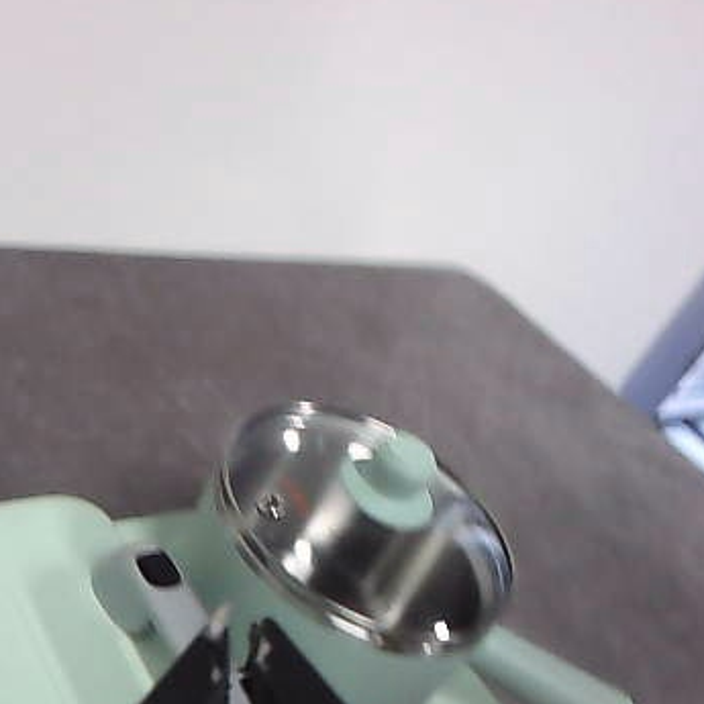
Q: To tap the handle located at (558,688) on the edge nearest to the gripper, which edge should the gripper aim for, right or left as seen by the camera?
A: Left
Q: Suppose the planner mirrors the frame horizontally. Which side, right or left, holds the handle?
A: Left
